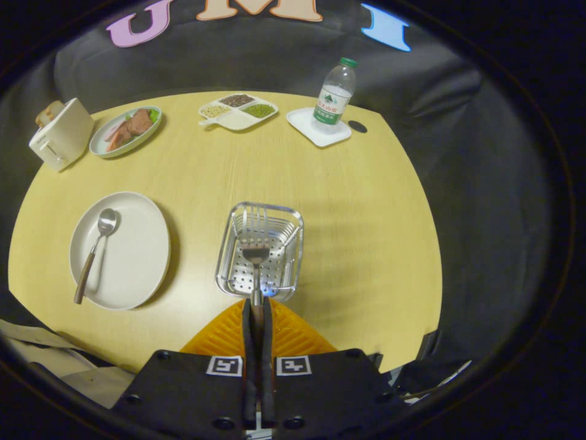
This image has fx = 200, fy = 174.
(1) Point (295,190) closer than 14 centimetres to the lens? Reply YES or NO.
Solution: NO.
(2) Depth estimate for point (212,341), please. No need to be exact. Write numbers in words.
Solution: Eight centimetres.
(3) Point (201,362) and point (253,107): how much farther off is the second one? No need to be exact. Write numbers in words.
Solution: Thirty-eight centimetres.
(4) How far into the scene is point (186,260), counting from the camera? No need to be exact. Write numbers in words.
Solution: Twenty-seven centimetres.
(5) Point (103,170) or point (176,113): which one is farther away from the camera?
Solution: Point (176,113).
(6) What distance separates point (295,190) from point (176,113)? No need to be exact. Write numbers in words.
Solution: Forty-one centimetres.
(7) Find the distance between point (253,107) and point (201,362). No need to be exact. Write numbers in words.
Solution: Fifty-five centimetres.
